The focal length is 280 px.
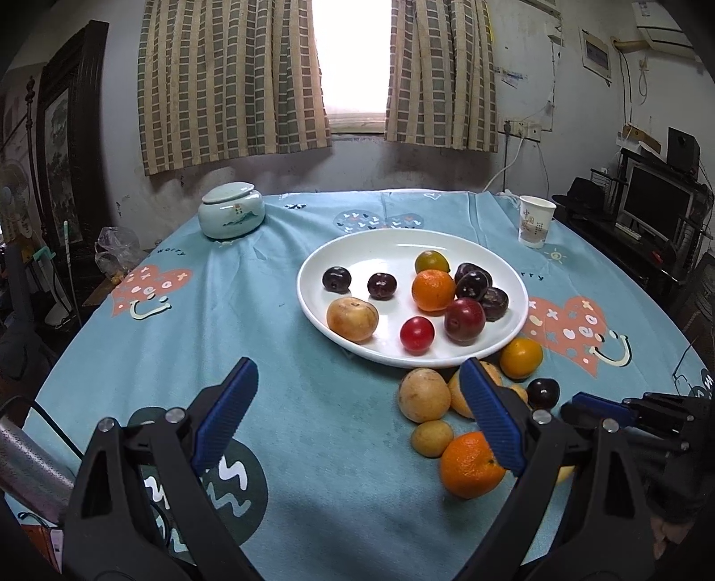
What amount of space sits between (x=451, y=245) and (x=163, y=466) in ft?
1.29

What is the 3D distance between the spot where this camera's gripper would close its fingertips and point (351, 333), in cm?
9.7

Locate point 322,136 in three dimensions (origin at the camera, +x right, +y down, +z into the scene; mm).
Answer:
(-135, -565, 945)

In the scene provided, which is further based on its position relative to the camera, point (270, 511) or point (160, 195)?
point (160, 195)

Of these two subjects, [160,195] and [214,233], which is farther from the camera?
[160,195]

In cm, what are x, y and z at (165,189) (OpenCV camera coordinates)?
(-91.7, -44.8, 102.3)

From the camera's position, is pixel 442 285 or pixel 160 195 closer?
pixel 442 285

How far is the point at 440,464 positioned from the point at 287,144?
1.05 meters

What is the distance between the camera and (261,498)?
0.13m

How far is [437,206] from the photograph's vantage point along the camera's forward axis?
566mm

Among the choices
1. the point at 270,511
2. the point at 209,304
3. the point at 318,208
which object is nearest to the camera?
the point at 270,511

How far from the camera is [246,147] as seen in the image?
34.85 inches

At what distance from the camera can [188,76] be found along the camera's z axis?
2.377ft

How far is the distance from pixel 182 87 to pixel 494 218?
1.22 meters

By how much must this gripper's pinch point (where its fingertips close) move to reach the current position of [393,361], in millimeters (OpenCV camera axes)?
(27, 23, 65)

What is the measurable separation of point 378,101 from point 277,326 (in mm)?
1036

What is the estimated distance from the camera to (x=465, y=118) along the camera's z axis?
0.81 metres

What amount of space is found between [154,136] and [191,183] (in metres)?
0.31

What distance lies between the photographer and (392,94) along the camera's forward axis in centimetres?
80.6

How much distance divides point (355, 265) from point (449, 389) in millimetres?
220

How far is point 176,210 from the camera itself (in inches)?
42.51

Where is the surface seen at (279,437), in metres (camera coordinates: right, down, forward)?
(-0.057, 0.112, 0.172)

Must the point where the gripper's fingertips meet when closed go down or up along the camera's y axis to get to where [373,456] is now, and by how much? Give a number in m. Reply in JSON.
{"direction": "down", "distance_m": 0.085}

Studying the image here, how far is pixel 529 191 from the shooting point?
3.586 feet

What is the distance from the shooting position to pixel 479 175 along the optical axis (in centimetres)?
107.5

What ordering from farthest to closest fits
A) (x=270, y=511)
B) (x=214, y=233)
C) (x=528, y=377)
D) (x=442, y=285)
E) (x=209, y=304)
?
(x=214, y=233), (x=209, y=304), (x=442, y=285), (x=528, y=377), (x=270, y=511)

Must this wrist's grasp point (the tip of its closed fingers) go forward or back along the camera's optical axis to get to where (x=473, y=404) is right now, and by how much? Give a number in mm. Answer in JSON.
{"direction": "back", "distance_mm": 36}
